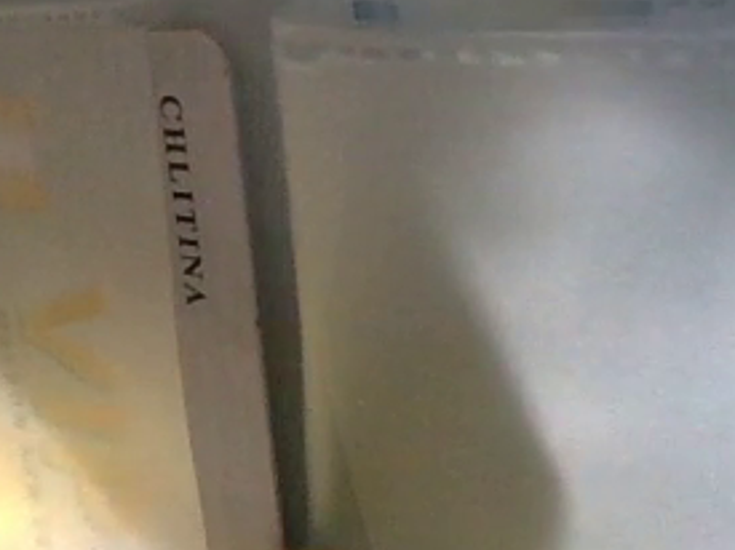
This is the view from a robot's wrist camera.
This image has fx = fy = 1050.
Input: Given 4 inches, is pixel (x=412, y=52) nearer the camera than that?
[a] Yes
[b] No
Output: [a] Yes
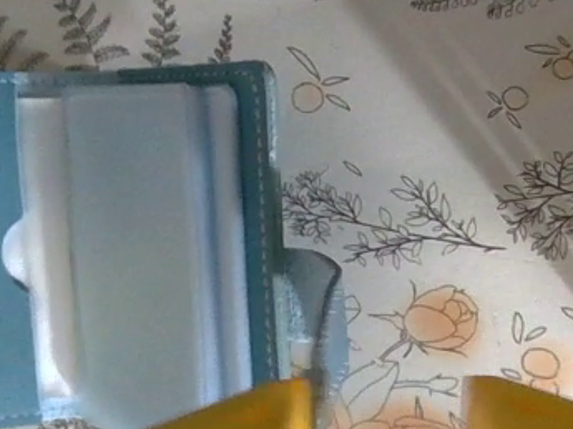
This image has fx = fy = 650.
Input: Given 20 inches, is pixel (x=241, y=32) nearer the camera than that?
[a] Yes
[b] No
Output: [a] Yes
